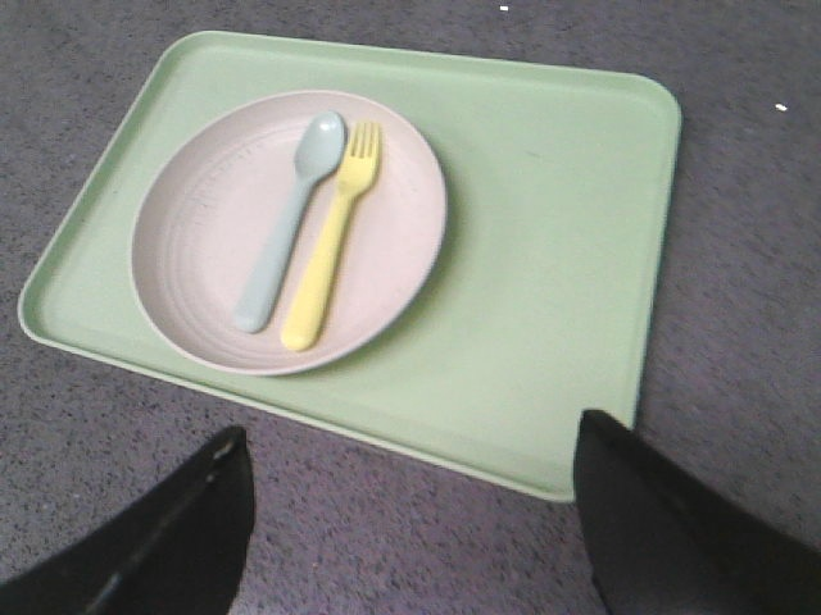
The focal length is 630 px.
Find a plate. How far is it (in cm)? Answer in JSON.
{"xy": [209, 212], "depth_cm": 43.3}
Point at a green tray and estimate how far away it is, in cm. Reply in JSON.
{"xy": [522, 333], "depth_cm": 35.2}
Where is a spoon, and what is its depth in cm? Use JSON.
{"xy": [321, 147], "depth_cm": 42.9}
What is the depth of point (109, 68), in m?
0.527
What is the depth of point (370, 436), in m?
0.334
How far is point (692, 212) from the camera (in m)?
0.370
